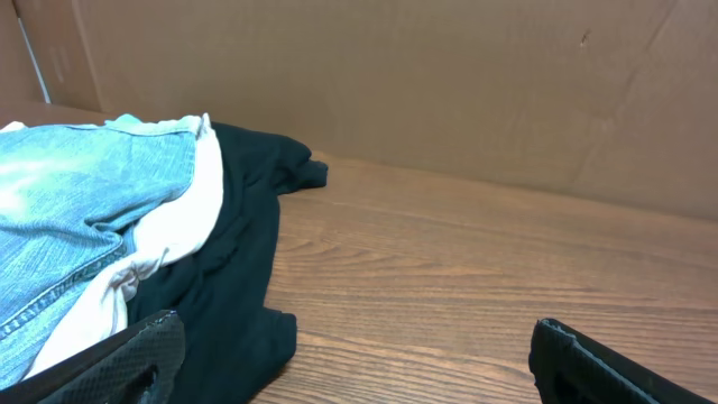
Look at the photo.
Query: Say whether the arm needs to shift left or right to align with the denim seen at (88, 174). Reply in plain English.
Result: Left.
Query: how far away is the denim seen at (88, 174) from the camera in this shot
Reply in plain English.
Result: The depth is 0.344 meters.
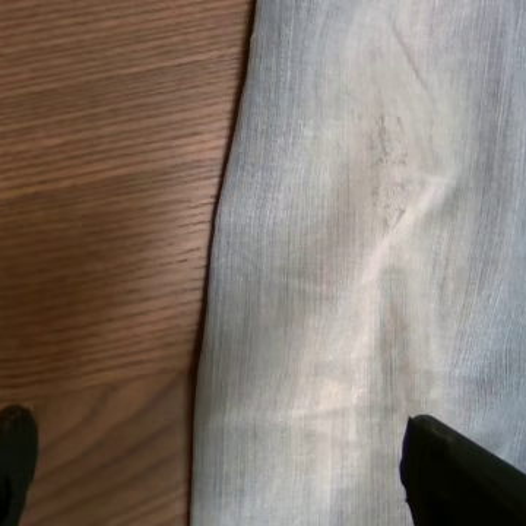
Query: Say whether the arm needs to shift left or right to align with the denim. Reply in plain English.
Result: Right.
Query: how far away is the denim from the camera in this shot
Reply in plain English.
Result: The depth is 0.226 meters.
